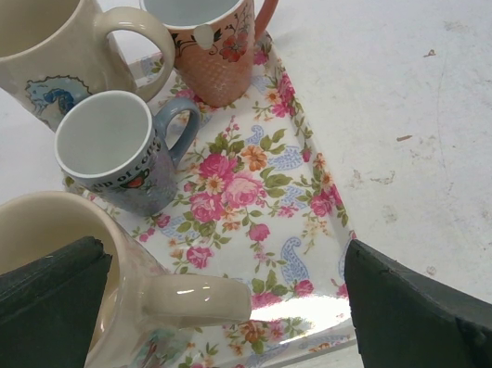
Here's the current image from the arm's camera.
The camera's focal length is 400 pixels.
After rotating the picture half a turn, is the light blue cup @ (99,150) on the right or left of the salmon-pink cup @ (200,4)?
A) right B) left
A
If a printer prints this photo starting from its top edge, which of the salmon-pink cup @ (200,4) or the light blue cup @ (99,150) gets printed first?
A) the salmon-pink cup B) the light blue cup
A
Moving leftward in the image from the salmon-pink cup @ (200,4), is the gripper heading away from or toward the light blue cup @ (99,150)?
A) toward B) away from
A
